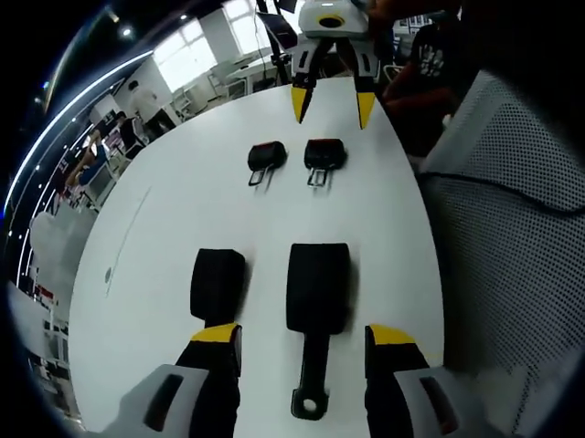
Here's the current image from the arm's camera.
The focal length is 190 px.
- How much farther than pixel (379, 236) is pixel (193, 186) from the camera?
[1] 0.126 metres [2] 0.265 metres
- [1]
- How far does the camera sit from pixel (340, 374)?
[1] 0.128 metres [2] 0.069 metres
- [1]
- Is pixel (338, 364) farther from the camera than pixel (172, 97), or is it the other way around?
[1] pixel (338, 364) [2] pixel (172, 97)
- [2]
